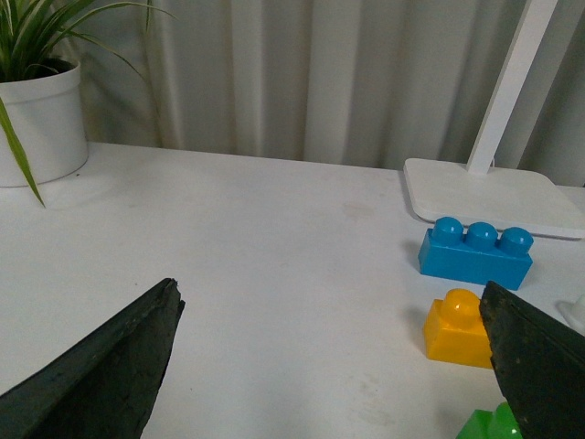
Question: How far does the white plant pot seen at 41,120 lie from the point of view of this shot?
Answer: 0.459m

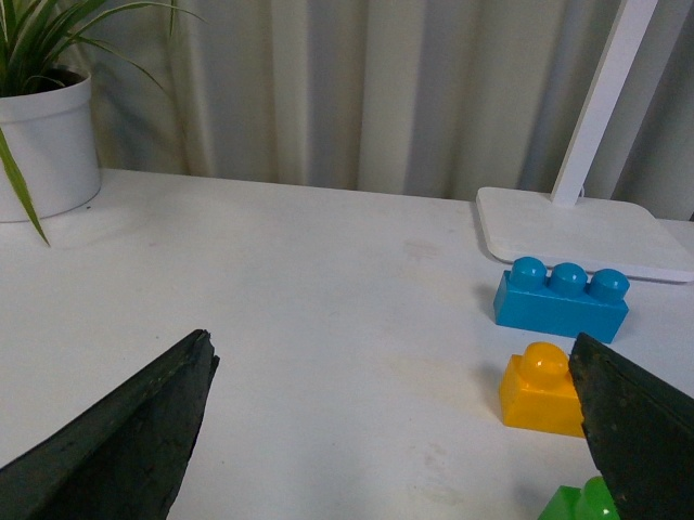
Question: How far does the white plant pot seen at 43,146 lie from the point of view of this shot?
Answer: 0.458m

